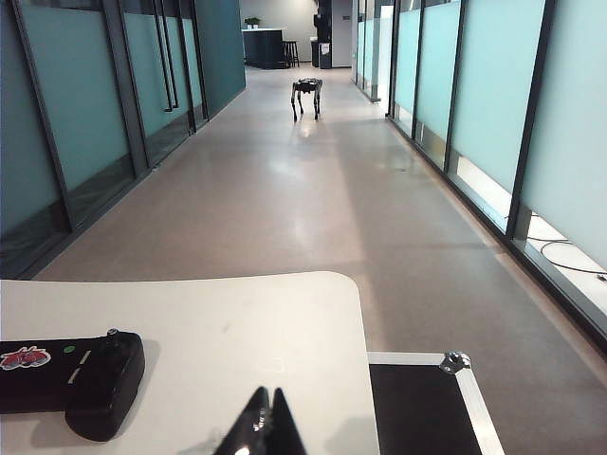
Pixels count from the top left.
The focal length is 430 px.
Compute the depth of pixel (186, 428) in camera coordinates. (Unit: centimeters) 38
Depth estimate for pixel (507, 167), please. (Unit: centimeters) 237
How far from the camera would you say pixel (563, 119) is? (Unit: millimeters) 1814
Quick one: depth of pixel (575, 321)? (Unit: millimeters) 1695
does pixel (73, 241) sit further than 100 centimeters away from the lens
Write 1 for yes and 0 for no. 1
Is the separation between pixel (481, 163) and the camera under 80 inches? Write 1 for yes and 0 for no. 0
